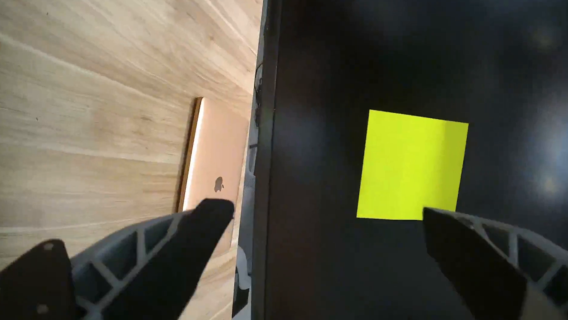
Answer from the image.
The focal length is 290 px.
Any idea how wide the neon yellow-green sticky note is?
=> 74 mm
Between the gold laptop and the wide curved black monitor, which is nearer the lens?
=> the wide curved black monitor
What's the depth of the neon yellow-green sticky note in this frame?
=> 212 mm
